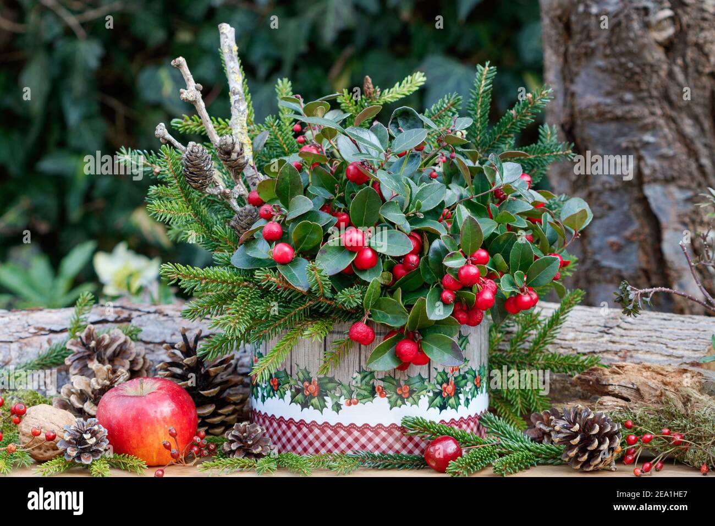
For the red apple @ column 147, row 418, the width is 6.4 cm.
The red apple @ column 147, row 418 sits 63.0 cm from the camera.
